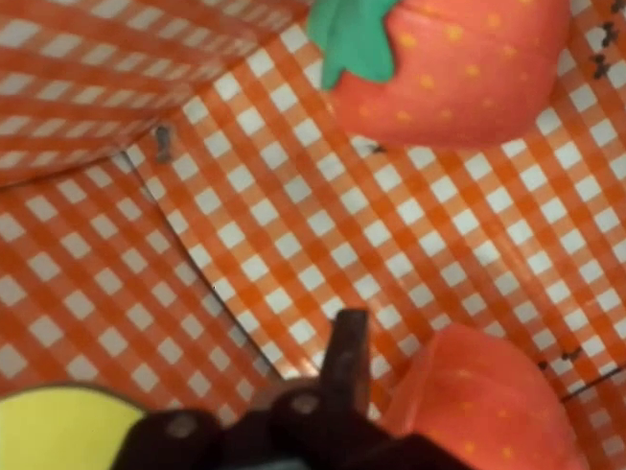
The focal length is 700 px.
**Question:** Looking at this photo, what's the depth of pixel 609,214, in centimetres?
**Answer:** 21.6 cm, roughly.

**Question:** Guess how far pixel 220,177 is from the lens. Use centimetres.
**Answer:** The depth is 23.0 cm.

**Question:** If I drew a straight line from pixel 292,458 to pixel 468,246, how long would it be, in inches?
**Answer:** Around 5.1 in, point to point.

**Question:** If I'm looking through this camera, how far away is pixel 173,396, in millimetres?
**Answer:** 206 mm.

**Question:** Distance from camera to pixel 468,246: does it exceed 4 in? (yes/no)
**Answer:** yes

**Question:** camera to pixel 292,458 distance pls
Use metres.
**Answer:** It's about 0.111 m away.

